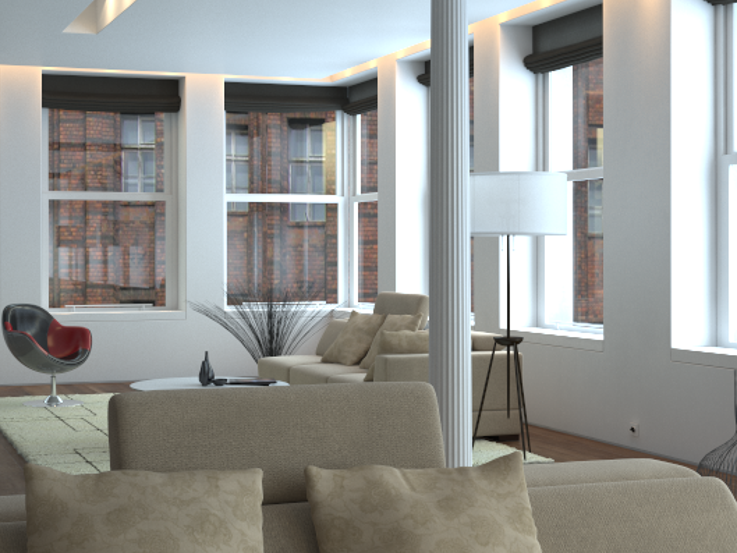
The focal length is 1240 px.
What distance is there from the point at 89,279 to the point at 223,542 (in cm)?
984

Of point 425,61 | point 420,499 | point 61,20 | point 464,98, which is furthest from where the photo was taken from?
point 425,61

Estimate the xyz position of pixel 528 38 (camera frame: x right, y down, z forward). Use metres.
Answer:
(1.22, -1.84, 9.67)

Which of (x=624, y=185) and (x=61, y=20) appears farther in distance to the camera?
(x=61, y=20)

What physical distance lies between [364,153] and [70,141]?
3022mm

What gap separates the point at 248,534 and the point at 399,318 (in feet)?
21.6

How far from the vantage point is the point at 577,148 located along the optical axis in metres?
9.29

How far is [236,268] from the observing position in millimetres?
12615

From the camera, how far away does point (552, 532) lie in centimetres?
294

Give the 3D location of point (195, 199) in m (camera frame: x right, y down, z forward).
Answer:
(-1.70, -0.76, 12.09)

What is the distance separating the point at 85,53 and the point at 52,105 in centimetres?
132

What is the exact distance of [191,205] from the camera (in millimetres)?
12074

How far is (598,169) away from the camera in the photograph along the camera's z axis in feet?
29.5

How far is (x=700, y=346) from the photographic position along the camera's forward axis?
25.7 ft

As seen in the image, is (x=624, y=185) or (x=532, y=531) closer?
(x=532, y=531)

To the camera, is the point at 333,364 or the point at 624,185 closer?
the point at 624,185

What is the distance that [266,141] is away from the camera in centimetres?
1276

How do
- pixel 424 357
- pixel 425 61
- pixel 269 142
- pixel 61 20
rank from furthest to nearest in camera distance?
pixel 269 142 → pixel 425 61 → pixel 61 20 → pixel 424 357

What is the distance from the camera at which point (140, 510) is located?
245cm

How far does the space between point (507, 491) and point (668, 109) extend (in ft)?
17.5

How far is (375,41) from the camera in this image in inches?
402

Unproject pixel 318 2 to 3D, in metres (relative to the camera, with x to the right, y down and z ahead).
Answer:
(-0.35, -1.91, 8.56)

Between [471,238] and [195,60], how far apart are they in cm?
295
